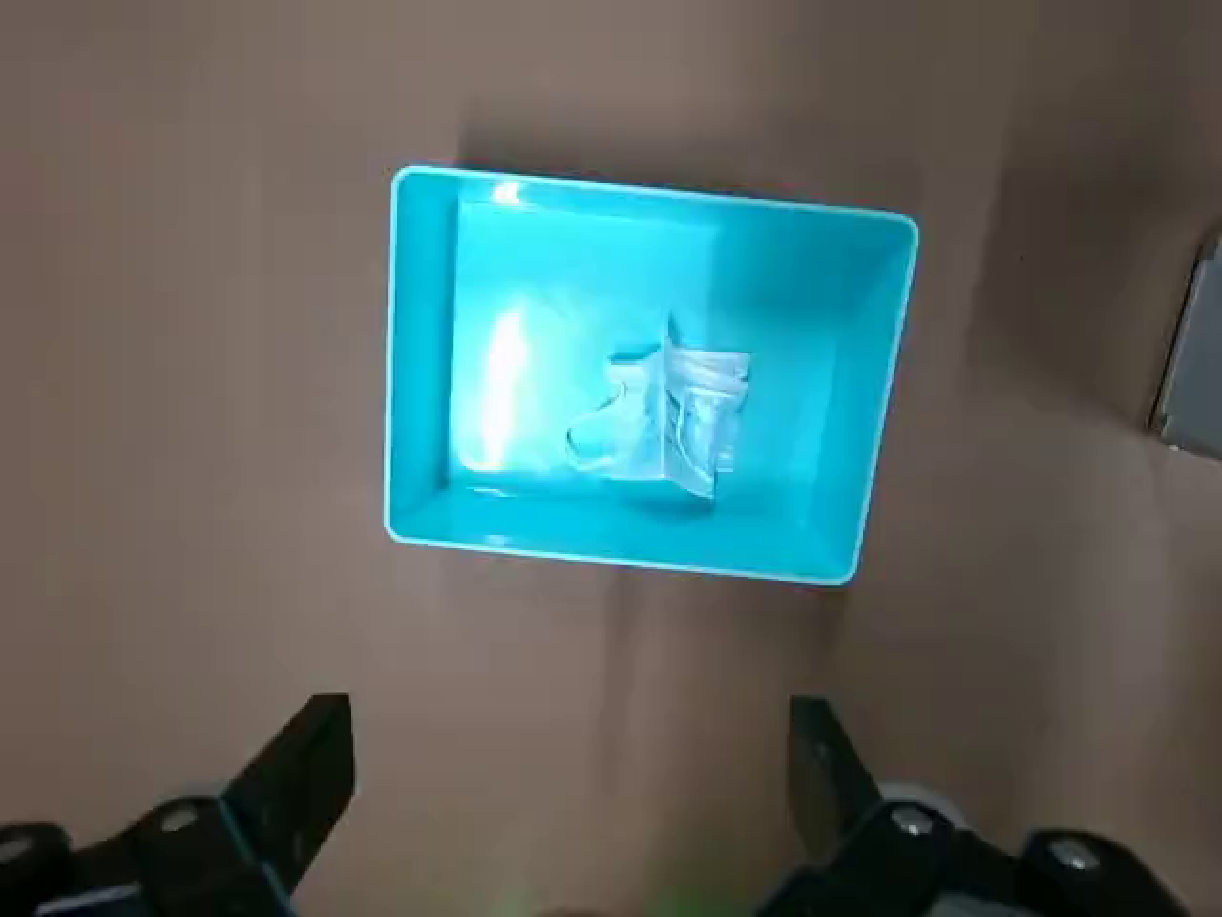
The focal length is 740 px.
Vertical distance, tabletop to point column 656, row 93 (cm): 0.0
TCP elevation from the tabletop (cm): 43.4
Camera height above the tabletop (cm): 57.3
